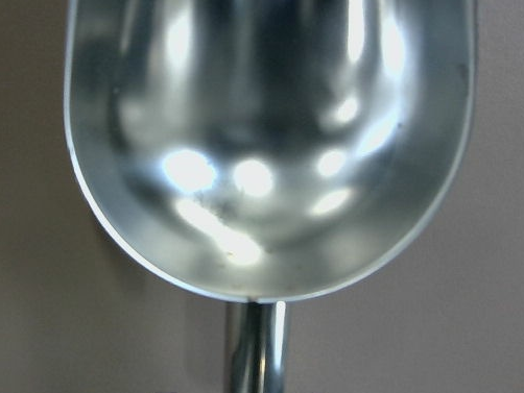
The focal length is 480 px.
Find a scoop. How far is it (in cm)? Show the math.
Location: (270, 62)
Endpoints: (72, 158), (459, 158)
Span in the image = 459 - 72 = 387 px
Physical span ≈ 10.5 cm
Distance from the camera = focal length * physical span / span in the image = 480 * 10.5 / 387 = 13.0 cm
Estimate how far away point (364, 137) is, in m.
0.129
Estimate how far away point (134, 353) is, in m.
0.184
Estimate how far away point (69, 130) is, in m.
0.126
